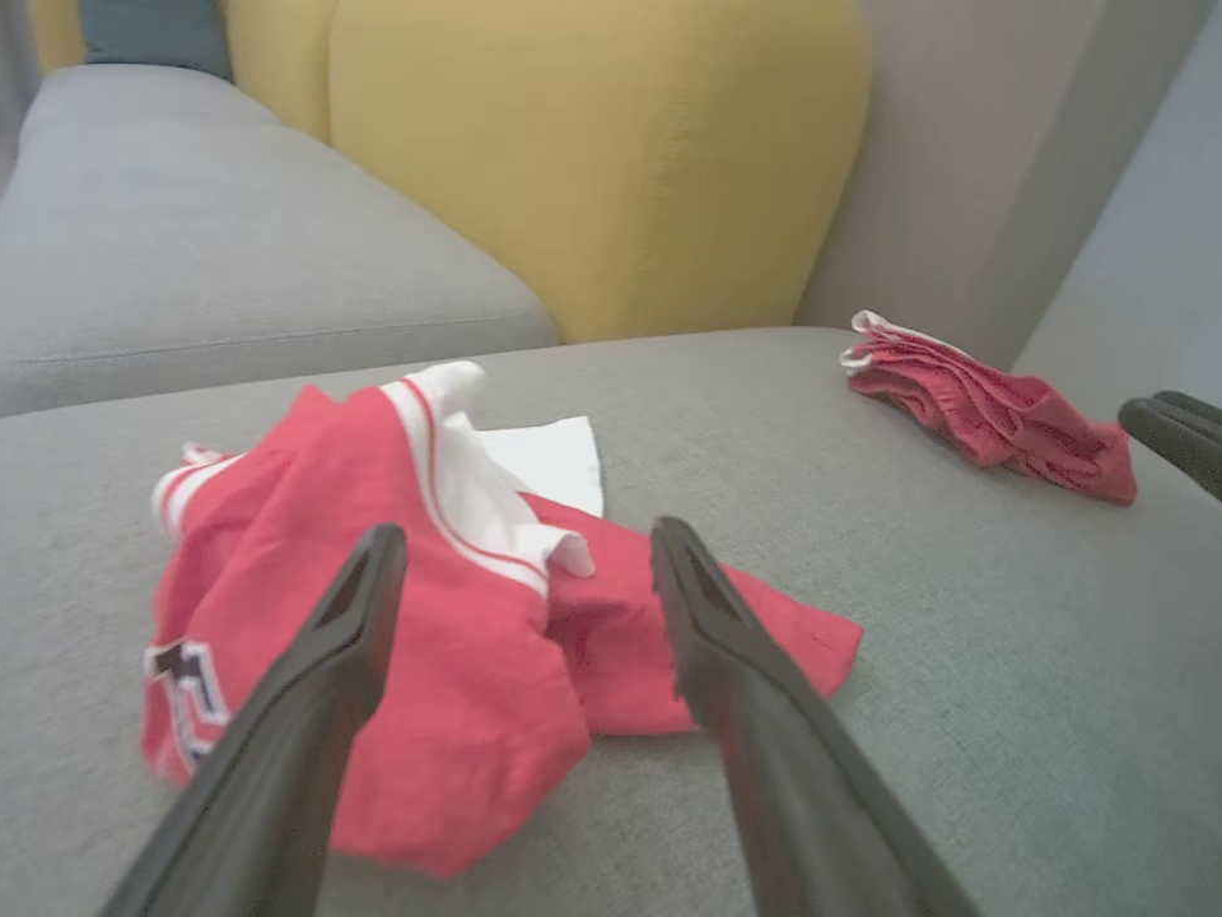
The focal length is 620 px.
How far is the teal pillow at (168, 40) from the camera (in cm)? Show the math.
Real size ≈ 43.1 cm
Edges: (85, 40), (224, 40)
Size in the image = 224 - 85 = 139 px
Distance = focal length · real size / size in the image = 620 · 43.1 / 139 = 192.2 cm
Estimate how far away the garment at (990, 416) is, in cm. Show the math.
Real size ≈ 5.8 cm
Edges: (972, 463), (1008, 374)
Size in the image = √((1008 - 972)² + (463 - 374)²) = 96 px
Distance = focal length · real size / size in the image = 620 · 5.8 / 96 = 37.5 cm
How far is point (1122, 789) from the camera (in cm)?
23.4
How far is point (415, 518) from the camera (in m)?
0.182
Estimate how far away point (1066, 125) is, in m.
0.585
